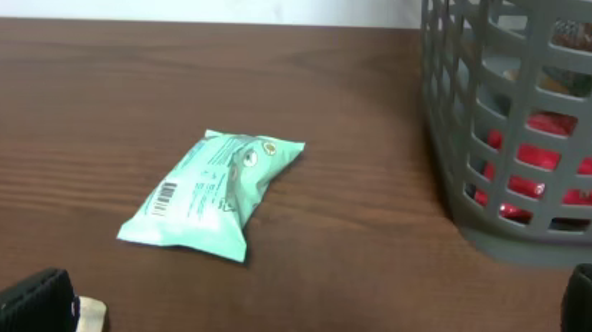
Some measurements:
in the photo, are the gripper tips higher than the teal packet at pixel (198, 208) no
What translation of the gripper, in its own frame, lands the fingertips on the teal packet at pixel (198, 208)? left by 6.0 centimetres / down by 9.8 centimetres / forward by 17.0 centimetres
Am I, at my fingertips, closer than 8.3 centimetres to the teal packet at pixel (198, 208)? no
